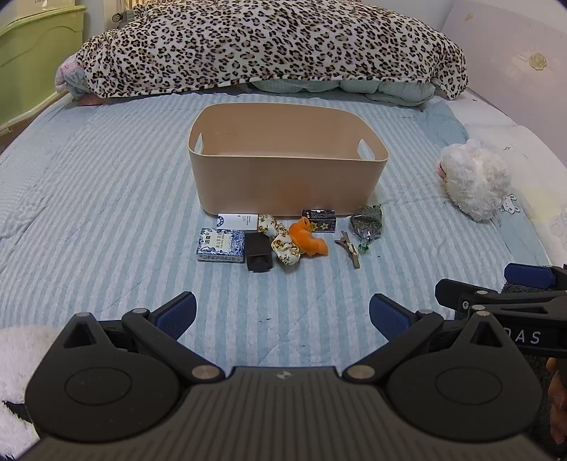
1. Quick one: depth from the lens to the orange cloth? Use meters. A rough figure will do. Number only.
0.34
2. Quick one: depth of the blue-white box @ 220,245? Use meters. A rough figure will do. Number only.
0.34
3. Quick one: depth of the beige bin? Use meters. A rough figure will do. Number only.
0.35
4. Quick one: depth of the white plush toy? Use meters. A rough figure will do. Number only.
0.40
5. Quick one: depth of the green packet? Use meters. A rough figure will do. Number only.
0.39
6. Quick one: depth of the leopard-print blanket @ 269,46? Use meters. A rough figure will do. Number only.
0.65
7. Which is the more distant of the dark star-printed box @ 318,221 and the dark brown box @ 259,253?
dark star-printed box
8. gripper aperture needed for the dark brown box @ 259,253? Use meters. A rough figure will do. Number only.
0.03
